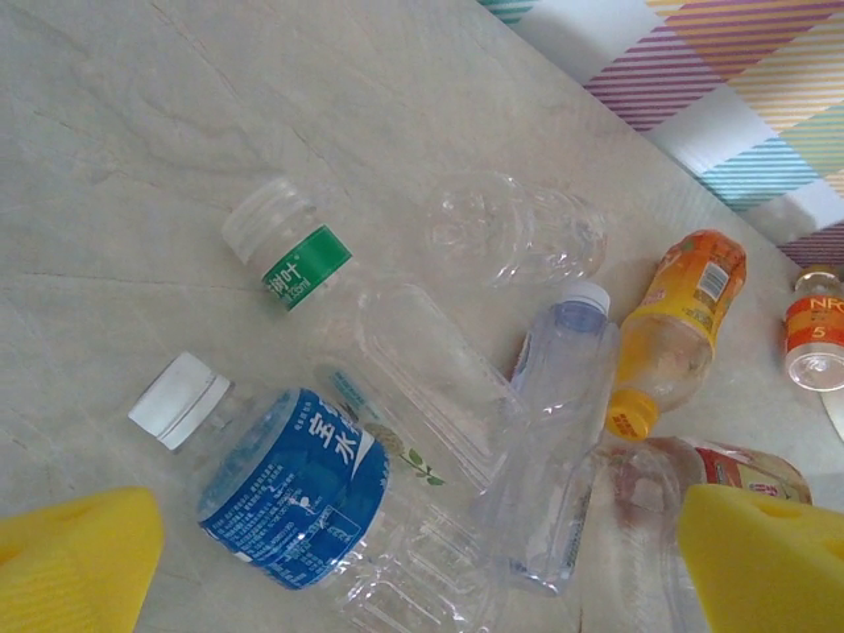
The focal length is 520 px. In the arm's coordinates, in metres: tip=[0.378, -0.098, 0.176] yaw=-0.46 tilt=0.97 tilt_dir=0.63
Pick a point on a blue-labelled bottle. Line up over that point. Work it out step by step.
Blue-labelled bottle: at (284, 482)
Going straight down, the gripper lands at: (248, 516)
Error right in the picture: about 0.009 m
Error up in the picture: about 0.011 m
Picture right, in the arm's axes = (cos(yaw), sin(yaw)) = (cos(-0.46), sin(-0.46)) = (0.896, -0.444)
Picture up, in the arm's axes = (-sin(yaw), cos(yaw)) = (0.444, 0.896)
Move = error right * picture right + error up * picture up = 0.009 * (0.896, -0.444) + 0.011 * (0.444, 0.896) = (0.013, 0.006) m
New position = tip + move = (0.378, -0.098) + (0.013, 0.006) = (0.391, -0.092) m
Distance to move = sqrt(0.013^2 + 0.006^2) = 0.014 m
Lined up already (within 0.02 m)? 0.014 < 0.02, so yes
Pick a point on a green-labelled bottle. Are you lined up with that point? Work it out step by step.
Green-labelled bottle: at (297, 264)
Going straight down, the gripper lands at: (248, 516)
Error right in the picture: about 0.012 m
Error up in the picture: about 0.099 m
Picture right, in the arm's axes = (cos(yaw), sin(yaw)) = (cos(-0.46), sin(-0.46)) = (0.896, -0.444)
Picture up, in the arm's axes = (-sin(yaw), cos(yaw)) = (0.444, 0.896)
Move = error right * picture right + error up * picture up = 0.012 * (0.896, -0.444) + 0.099 * (0.444, 0.896) = (0.055, 0.083) m
New position = tip + move = (0.378, -0.098) + (0.055, 0.083) = (0.433, -0.015) m
Distance to move = sqrt(0.055^2 + 0.083^2) = 0.100 m
Lined up (within 0.02 m)? 0.100 >= 0.02, so no
